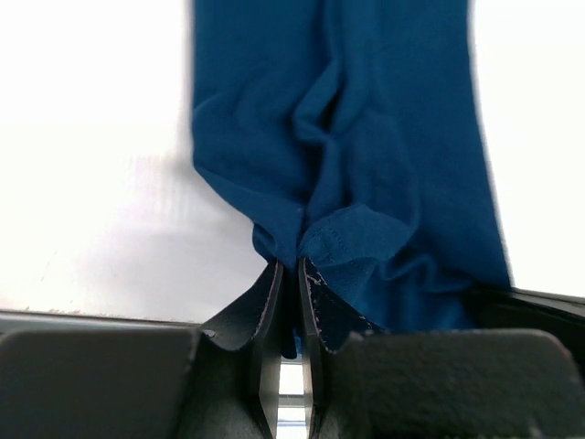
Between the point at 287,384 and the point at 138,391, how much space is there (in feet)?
0.717

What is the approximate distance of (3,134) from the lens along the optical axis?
0.189 metres

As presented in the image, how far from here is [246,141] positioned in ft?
0.598

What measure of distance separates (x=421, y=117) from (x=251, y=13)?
0.376 ft

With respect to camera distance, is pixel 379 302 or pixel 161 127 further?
pixel 161 127

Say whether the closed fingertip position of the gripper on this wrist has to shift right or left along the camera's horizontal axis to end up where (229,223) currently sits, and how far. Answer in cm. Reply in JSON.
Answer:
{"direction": "left", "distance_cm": 3.8}

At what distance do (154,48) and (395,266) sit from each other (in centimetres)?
17.9

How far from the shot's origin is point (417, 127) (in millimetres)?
205

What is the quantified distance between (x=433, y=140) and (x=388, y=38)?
6.6 cm

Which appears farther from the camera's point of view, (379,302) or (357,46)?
(357,46)

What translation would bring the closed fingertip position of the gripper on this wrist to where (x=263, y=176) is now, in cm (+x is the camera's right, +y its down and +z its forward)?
(-1.4, -4.1, 3.0)

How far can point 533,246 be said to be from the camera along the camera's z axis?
0.268 m

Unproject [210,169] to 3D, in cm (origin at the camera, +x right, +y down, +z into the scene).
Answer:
(-4.4, -2.9, 18.6)

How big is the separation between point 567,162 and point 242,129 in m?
0.248

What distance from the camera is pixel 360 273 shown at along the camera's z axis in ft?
0.507

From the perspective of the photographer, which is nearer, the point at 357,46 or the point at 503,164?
the point at 357,46

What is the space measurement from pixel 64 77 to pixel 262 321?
192mm

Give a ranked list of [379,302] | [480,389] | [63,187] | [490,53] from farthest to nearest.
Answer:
1. [490,53]
2. [63,187]
3. [379,302]
4. [480,389]

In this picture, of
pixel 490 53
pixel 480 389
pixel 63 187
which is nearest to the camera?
pixel 480 389

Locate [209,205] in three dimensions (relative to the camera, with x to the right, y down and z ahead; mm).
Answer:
(-51, -12, 215)

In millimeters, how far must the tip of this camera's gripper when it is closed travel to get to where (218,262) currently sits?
83

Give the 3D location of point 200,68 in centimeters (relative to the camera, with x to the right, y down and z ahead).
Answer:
(-5.3, -8.8, 19.9)

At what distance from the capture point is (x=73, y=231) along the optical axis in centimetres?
20.0

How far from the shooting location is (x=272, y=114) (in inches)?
7.47

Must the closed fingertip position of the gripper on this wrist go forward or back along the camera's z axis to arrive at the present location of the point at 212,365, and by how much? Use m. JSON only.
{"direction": "back", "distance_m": 0.111}

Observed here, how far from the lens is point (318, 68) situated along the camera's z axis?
0.199 metres

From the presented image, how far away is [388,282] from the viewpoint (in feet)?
0.575
